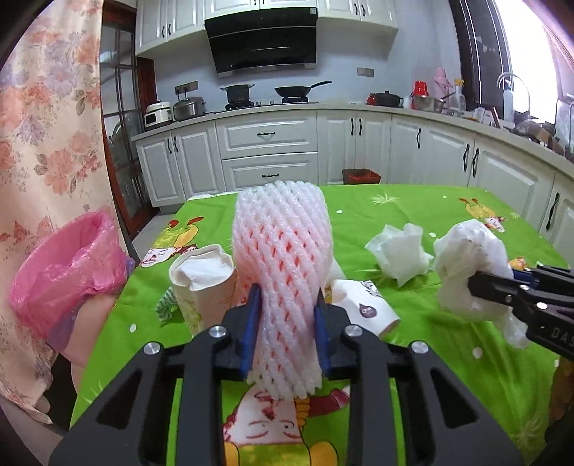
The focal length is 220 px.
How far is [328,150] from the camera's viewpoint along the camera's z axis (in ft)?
5.067

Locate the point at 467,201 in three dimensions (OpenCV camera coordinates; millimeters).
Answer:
(415, -79, 373)

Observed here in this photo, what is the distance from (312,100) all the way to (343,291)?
2085 mm

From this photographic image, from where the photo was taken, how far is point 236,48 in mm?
1336

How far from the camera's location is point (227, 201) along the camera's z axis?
1.392 ft

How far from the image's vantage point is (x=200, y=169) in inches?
63.41

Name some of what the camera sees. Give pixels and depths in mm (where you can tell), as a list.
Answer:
- bench [412,212]: 343 mm
- crumpled tissue [400,251]: 199 mm
- pink foam fruit net [282,258]
- pink bag [68,265]

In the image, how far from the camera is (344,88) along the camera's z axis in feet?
5.598

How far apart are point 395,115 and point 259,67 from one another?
50.13 inches

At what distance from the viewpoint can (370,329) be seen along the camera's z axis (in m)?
0.128

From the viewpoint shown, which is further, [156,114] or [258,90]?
[258,90]

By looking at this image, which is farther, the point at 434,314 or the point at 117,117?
the point at 117,117

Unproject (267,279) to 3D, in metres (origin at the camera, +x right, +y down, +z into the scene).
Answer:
(-0.009, 0.020, 0.104)

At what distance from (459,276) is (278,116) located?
1.570 m

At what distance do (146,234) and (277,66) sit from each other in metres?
1.886

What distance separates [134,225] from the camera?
1.635 m

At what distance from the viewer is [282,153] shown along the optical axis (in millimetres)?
1559

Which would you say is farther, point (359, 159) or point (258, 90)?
point (258, 90)
